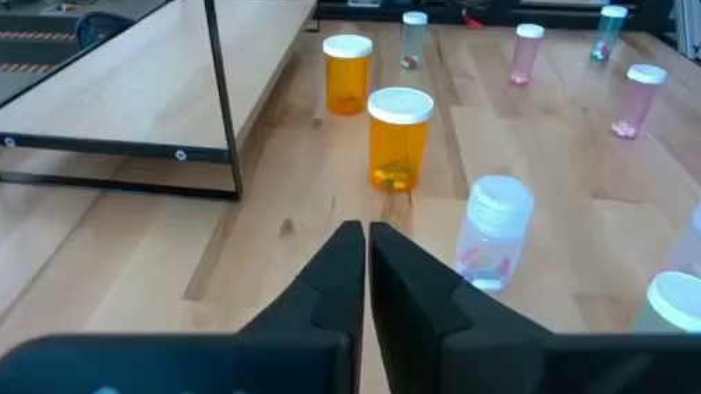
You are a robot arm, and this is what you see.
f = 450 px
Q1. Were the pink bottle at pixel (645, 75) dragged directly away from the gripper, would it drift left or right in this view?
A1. right

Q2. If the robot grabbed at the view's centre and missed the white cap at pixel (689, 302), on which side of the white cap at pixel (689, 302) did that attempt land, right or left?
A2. left

